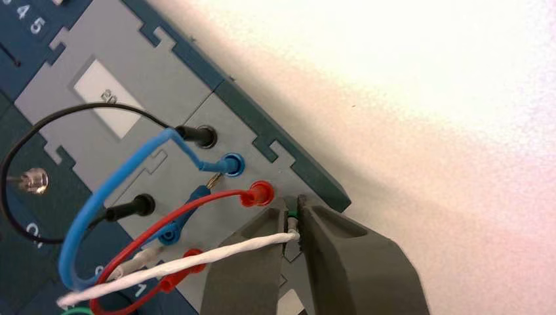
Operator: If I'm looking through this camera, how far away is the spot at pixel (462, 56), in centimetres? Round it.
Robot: Approx. 22cm.
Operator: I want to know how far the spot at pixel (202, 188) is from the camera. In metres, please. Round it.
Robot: Approx. 0.16m.
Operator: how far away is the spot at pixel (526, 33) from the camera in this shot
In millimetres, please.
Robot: Approx. 209mm.
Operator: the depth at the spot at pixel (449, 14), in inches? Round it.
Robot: Approx. 8in.
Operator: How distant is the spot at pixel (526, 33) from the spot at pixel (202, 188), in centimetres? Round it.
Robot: Approx. 26cm.
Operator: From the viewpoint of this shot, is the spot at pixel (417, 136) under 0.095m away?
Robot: No.
